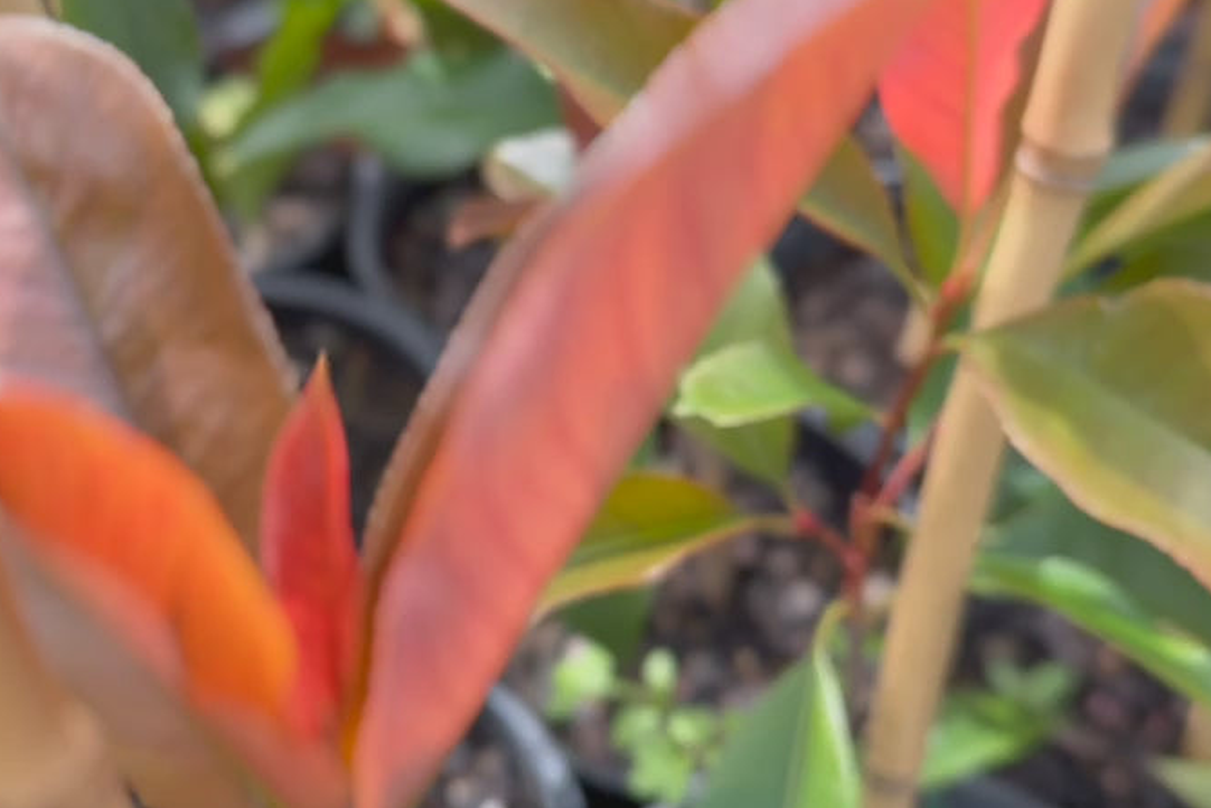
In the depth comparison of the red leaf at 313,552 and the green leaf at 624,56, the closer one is the red leaf.
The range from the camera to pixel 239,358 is 249 mm.
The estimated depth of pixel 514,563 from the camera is 217 mm.
